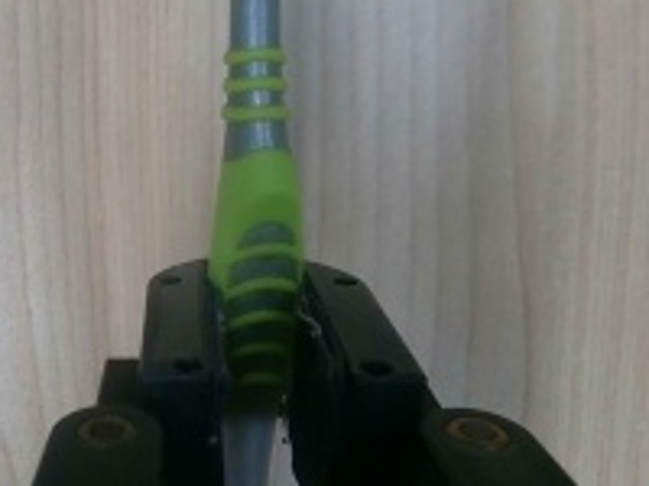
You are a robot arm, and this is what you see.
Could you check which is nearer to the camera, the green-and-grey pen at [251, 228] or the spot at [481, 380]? The green-and-grey pen at [251, 228] is nearer the lens.
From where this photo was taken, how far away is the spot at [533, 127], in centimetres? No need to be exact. I'd estimate 18 centimetres.
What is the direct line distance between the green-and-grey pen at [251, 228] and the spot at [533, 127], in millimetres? Around 102 millimetres.
